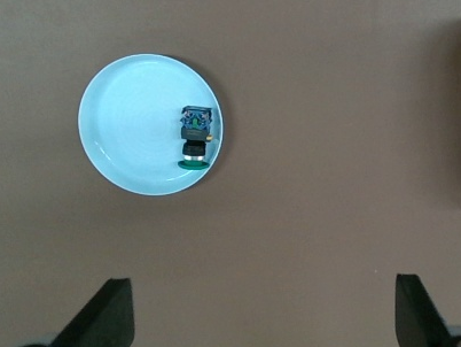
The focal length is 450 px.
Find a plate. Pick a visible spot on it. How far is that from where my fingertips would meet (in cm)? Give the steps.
Where the fingertips would meet: at (267, 283), depth ≈ 16.4 cm
Plate: at (132, 103), depth ≈ 57.9 cm
Forward = object depth - fingertip depth = 57.9 - 16.4 = 41.5 cm
Right of the fingertips ≈ -20.2 cm
Down from the fingertips ≈ -7.7 cm
Distance = √(forward² + right² + down²) = √(41.5² + (-20.2)² + (-7.7)²) = 46.8 cm
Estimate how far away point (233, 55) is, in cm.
57.1
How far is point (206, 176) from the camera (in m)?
0.601
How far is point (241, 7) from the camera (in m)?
0.560
